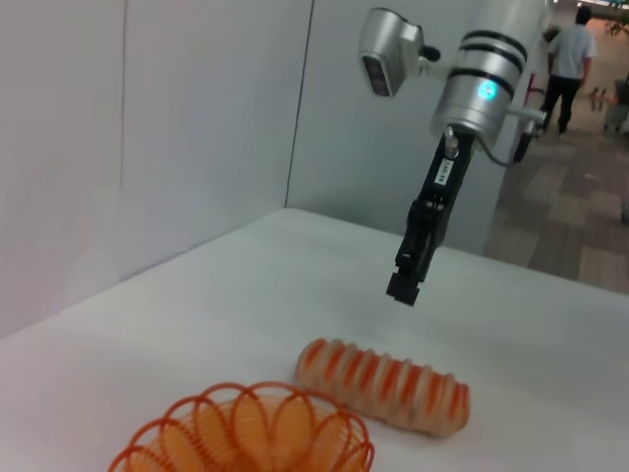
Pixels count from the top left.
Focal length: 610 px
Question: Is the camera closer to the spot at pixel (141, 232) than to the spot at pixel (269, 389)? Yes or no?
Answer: No.

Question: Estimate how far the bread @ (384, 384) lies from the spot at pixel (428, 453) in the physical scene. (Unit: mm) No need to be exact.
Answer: 57

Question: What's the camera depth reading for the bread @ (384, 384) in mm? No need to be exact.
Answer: 472

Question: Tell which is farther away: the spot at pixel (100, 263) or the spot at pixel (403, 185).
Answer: spot at pixel (403, 185)

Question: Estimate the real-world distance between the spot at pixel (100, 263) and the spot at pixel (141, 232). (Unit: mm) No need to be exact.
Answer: 61

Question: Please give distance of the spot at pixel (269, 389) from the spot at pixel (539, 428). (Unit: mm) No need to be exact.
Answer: 220

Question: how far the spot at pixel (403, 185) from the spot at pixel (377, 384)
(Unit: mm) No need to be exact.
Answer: 558

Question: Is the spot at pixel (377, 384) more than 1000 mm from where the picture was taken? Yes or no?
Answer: No.

